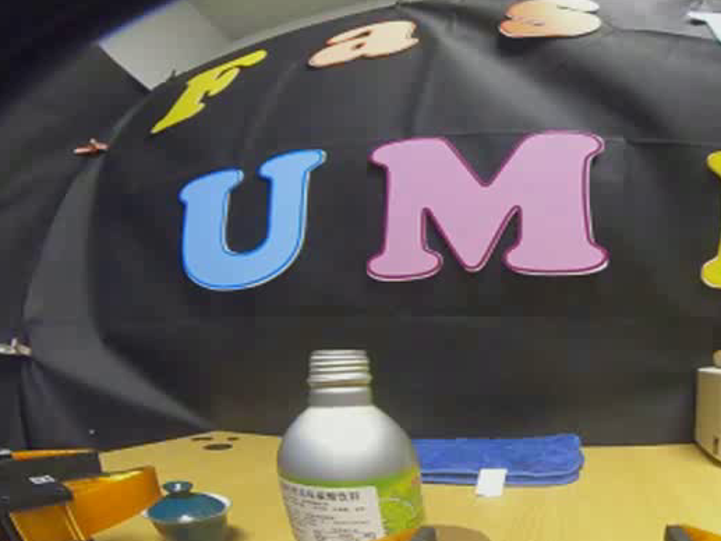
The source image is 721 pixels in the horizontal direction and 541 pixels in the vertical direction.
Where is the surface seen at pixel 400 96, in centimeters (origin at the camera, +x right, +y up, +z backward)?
(3.8, 35.0, -74.4)

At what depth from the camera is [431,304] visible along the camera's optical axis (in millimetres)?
676

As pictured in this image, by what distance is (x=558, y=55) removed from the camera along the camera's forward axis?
64.3 cm

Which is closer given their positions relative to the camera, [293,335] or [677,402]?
[677,402]

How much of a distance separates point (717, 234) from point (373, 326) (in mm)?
557

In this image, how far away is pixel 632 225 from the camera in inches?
21.71

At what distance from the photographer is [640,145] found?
0.559 meters

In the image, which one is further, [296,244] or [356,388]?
[296,244]

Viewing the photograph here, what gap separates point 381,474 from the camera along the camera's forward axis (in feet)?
0.512

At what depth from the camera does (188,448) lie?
2.474 ft

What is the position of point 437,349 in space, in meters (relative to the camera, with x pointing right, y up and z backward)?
(0.118, -0.138, -0.666)

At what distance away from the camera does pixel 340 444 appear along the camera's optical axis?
0.163 metres

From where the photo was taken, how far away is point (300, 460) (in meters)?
0.165

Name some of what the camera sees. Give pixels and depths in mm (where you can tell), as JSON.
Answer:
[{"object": "bottle", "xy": [350, 473], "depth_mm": 155}, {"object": "teacup", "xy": [188, 516]}]

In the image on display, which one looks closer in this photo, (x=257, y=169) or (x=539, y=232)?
(x=539, y=232)

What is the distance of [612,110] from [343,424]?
675 mm

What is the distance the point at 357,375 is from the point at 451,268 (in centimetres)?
50.7

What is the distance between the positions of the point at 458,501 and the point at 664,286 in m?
0.443
